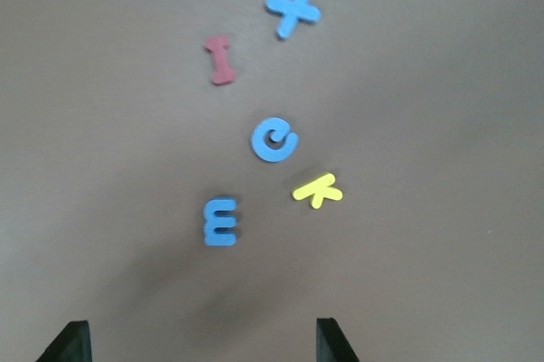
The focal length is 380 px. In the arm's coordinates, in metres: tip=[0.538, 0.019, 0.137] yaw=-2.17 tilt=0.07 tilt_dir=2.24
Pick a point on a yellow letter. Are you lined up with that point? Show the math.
Yellow letter: at (317, 190)
Spot straight below the gripper: (216, 235)
Error right in the image ≈ 0.075 m
Error up in the image ≈ 0.033 m
Image right, in the arm's axes = (cos(yaw), sin(yaw)) = (cos(-2.17), sin(-2.17)) = (-0.564, -0.826)
Image up, in the arm's axes = (-sin(yaw), cos(yaw)) = (0.826, -0.564)
Move = error right × image right + error up × image up = 0.075 × (-0.564, -0.826) + 0.033 × (0.826, -0.564) = (-0.015, -0.081) m
Goal = tip + move = (0.538, 0.019) + (-0.015, -0.081) = (0.523, -0.062) m
Length of the move = √((-0.015)² + (-0.081)²) = 0.082 m
Lined up (within 0.02 m)? 0.082 ≥ 0.02, so no
